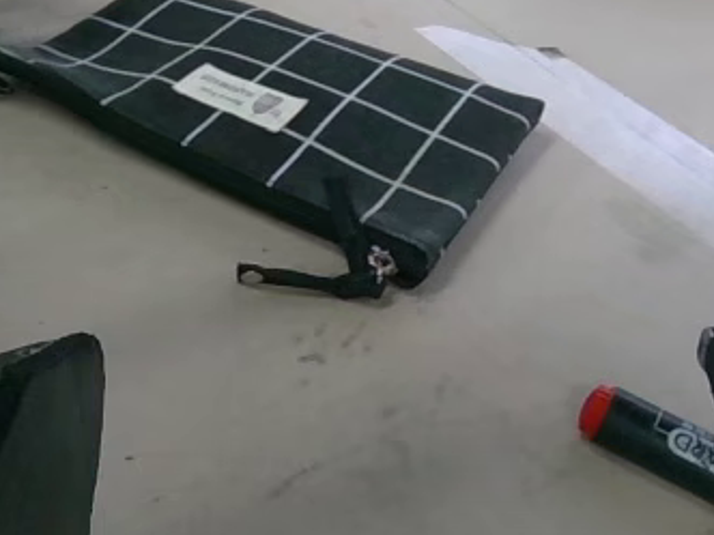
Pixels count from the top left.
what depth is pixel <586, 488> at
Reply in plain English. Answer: Pixel <586, 488> has a depth from the camera of 0.25 m.
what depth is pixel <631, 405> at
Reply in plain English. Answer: Pixel <631, 405> has a depth from the camera of 0.25 m.
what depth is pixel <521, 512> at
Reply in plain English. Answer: Pixel <521, 512> has a depth from the camera of 0.24 m.
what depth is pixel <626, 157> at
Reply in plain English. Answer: Pixel <626, 157> has a depth from the camera of 0.37 m.
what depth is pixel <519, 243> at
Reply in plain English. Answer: Pixel <519, 243> has a depth from the camera of 0.32 m.
